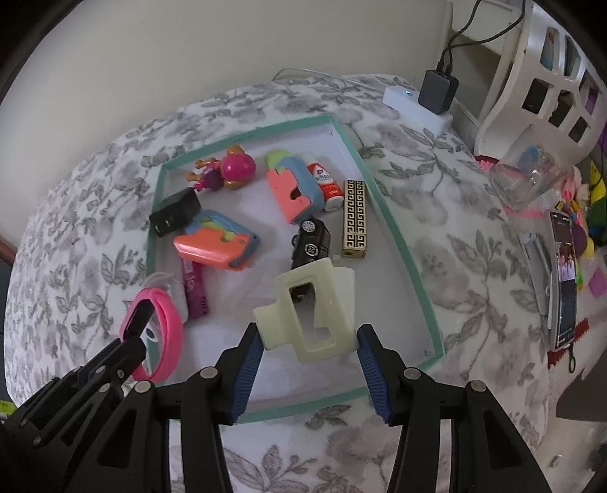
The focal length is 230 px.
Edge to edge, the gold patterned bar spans two centimetres.
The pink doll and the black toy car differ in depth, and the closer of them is the black toy car.
